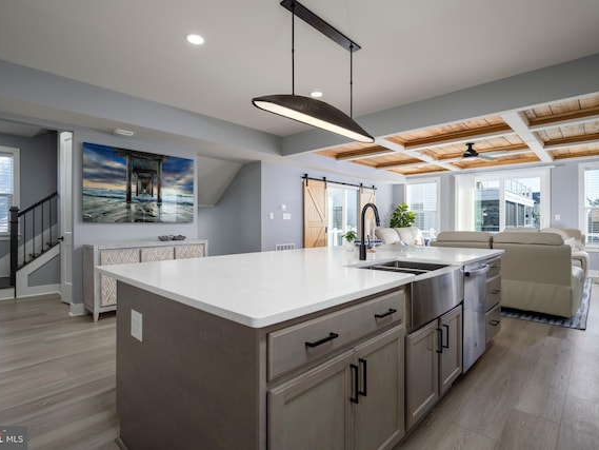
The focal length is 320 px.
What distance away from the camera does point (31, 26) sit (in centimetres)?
243

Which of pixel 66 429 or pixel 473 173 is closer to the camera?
pixel 66 429

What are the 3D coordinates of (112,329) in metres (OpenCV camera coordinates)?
(-2.02, 1.12, 3.45)

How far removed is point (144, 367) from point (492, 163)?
846cm

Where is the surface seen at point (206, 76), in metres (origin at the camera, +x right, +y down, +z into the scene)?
(-0.95, -1.53, 3.31)

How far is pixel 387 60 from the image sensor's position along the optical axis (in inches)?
120

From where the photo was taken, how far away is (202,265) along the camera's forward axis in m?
1.98

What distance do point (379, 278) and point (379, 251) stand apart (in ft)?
4.13

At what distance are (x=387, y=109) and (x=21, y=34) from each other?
3.88 metres

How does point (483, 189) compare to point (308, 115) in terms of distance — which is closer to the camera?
point (308, 115)

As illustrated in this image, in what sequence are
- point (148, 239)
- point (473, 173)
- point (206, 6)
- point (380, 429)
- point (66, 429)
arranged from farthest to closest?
point (473, 173) > point (148, 239) > point (206, 6) > point (66, 429) > point (380, 429)

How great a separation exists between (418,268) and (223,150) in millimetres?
3757

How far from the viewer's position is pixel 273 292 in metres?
1.23

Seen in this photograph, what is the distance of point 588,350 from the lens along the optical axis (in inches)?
114

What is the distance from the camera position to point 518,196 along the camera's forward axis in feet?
26.0

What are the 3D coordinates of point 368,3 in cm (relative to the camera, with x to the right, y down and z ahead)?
(48, -153, 225)

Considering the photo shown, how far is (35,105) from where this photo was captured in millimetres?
3167

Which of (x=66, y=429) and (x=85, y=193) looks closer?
(x=66, y=429)

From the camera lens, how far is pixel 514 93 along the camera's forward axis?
346 centimetres

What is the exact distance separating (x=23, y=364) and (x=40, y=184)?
469cm

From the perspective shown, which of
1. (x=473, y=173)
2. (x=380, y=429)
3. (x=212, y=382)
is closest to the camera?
(x=212, y=382)

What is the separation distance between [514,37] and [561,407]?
2722mm

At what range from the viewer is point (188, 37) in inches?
103
